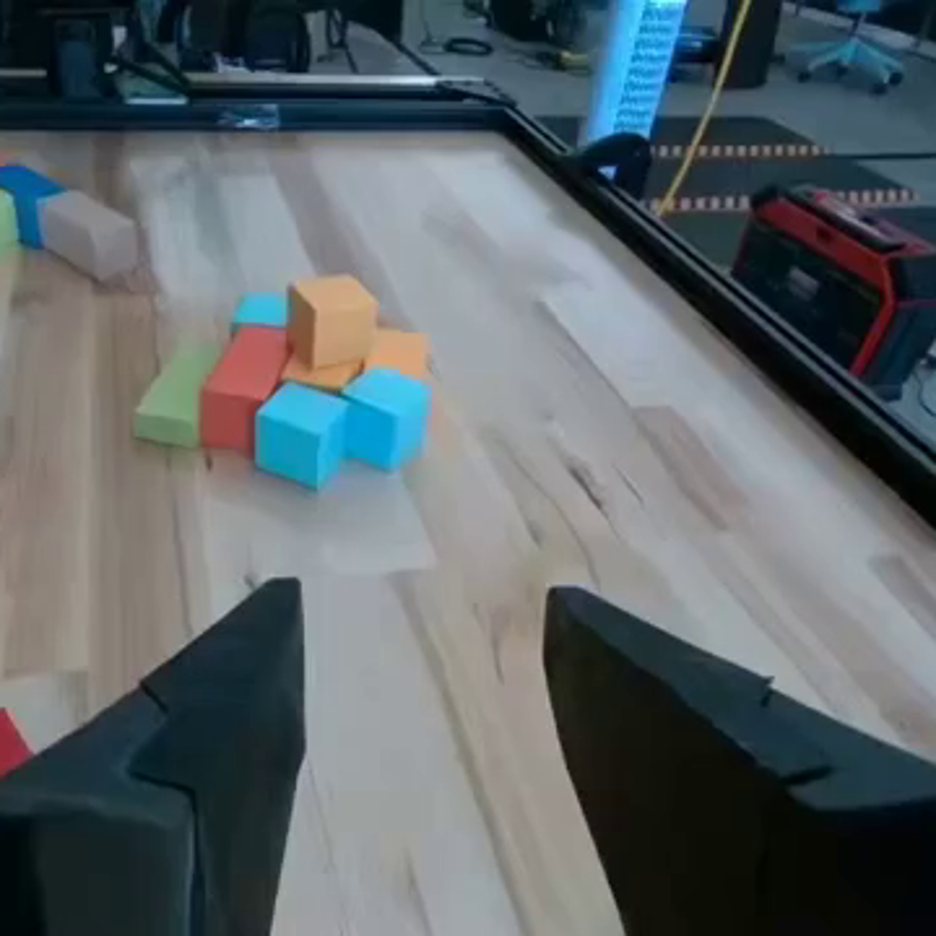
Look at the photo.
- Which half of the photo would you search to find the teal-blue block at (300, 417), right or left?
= left
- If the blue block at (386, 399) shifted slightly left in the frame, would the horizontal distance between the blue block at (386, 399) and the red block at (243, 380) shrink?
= yes
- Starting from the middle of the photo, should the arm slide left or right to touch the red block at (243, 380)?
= left
